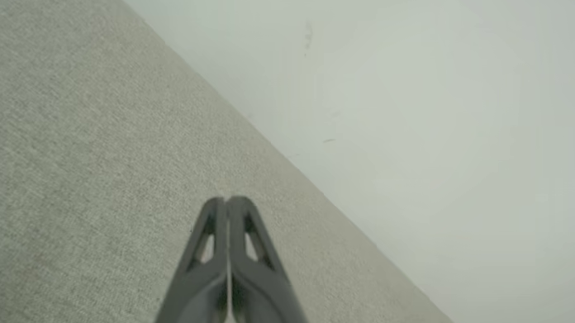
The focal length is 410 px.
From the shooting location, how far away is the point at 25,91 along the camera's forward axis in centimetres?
18.4

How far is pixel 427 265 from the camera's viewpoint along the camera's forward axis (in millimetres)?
881

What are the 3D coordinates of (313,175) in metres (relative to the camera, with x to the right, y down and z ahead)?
(0.044, 0.025, 0.730)

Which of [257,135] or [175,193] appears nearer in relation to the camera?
[175,193]

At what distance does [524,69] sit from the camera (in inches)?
25.75

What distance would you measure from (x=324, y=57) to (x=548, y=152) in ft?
1.390

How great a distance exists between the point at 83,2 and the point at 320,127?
1.465ft

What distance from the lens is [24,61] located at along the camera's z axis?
196 mm

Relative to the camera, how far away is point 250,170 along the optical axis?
342mm

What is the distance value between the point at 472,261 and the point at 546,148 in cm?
27.4

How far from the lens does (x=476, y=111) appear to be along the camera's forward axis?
0.687 metres

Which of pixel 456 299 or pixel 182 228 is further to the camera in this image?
pixel 456 299

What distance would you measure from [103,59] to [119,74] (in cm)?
1.5

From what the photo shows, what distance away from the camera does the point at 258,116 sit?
2.156 feet

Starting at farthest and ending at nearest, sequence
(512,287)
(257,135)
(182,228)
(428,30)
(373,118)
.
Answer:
(512,287), (373,118), (428,30), (257,135), (182,228)

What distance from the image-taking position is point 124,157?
21.6 cm

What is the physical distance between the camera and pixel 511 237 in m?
0.849

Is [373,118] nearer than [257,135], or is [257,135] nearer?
[257,135]

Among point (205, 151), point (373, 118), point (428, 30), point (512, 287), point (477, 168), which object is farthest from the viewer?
point (512, 287)

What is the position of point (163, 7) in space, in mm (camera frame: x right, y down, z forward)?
(-173, -216, 549)

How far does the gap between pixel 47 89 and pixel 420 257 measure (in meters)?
0.809

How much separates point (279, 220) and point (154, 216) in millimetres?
136

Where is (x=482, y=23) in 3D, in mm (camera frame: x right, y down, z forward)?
(266, -191, 610)
